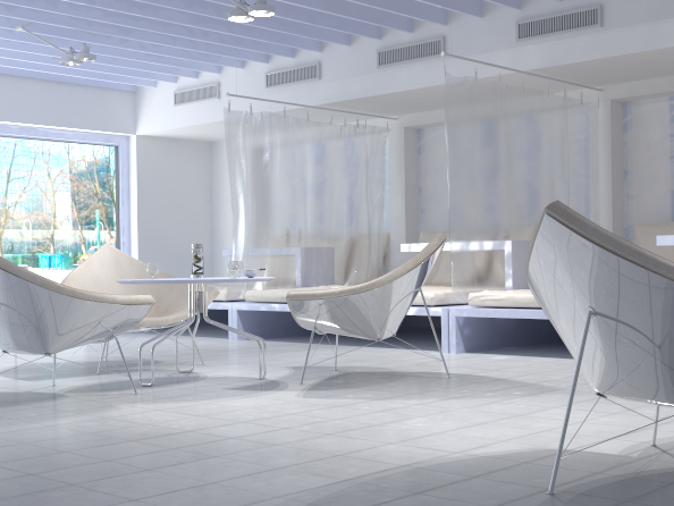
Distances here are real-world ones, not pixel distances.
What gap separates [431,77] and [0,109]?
433 cm

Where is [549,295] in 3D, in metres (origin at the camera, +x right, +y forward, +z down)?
(0.60, 2.79, 0.12)

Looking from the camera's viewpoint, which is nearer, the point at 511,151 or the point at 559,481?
the point at 559,481

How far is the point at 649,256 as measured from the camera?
7.97ft

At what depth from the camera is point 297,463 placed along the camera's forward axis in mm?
3055

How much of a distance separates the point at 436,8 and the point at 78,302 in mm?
4330

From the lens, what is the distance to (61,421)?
403cm

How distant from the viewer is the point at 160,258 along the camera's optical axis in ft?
36.2

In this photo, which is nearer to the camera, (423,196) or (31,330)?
(31,330)

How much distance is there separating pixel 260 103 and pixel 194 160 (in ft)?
7.11

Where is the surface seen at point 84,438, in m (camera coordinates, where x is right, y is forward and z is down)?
(-0.89, 3.61, 0.65)

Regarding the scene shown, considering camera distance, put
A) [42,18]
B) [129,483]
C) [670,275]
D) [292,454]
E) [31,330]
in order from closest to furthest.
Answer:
1. [670,275]
2. [129,483]
3. [292,454]
4. [31,330]
5. [42,18]

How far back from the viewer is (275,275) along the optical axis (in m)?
8.44

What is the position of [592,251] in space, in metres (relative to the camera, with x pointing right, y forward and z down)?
(0.65, 2.51, 0.00)

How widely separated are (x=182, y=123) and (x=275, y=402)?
6.30 metres

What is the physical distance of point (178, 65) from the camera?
9.50m

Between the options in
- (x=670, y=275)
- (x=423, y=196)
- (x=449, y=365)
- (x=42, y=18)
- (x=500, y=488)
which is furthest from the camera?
(x=423, y=196)

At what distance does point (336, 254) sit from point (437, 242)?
12.6 feet

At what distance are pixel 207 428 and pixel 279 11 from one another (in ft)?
14.8

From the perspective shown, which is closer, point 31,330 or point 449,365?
point 31,330

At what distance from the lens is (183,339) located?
8.30 meters

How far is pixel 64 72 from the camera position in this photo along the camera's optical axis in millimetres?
9843

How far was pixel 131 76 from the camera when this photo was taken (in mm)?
9969
